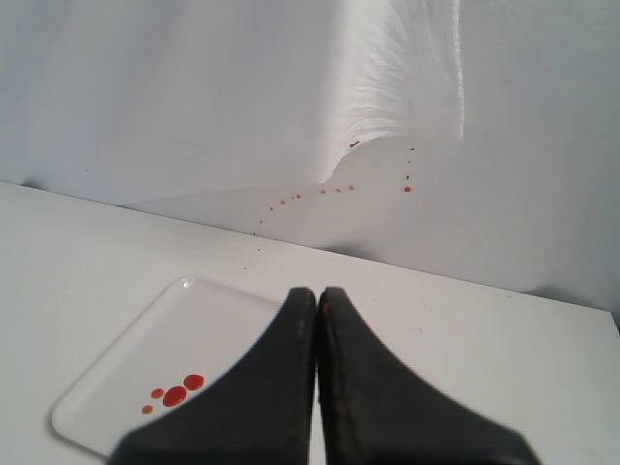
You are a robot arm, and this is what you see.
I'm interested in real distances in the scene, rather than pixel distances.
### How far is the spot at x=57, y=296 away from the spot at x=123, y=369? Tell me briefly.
It comes to 6.6 in.

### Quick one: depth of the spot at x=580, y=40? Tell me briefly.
I'd say 21.3 in.

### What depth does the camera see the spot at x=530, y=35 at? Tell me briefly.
Around 21.7 in.

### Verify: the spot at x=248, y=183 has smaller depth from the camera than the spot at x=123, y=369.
no

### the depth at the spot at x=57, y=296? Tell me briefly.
I'd estimate 25.4 in.

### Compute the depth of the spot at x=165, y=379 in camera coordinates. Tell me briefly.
Close to 21.5 in.

